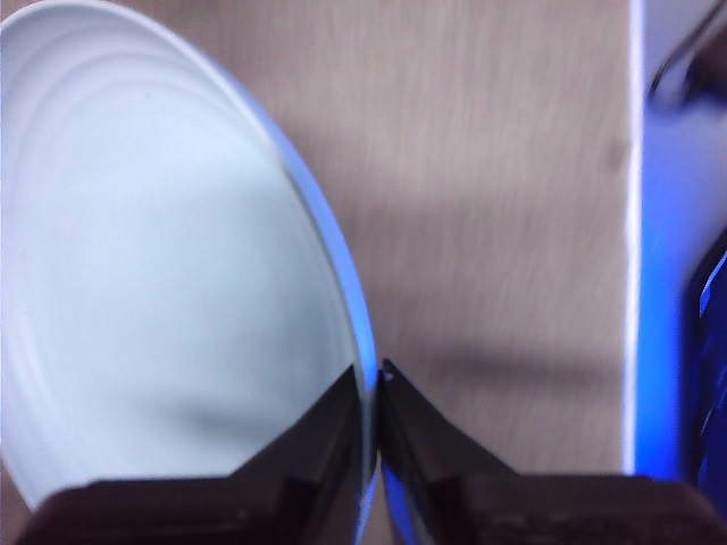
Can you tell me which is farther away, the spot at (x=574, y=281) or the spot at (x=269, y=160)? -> the spot at (x=574, y=281)
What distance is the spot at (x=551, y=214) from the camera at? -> approx. 0.241 metres
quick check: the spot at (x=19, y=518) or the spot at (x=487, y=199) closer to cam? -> the spot at (x=487, y=199)
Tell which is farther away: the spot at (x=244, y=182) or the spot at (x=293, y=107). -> the spot at (x=293, y=107)
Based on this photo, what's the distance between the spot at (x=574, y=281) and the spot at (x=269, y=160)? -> approx. 0.158 metres
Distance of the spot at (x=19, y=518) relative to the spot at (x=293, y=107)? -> approx. 0.403 metres
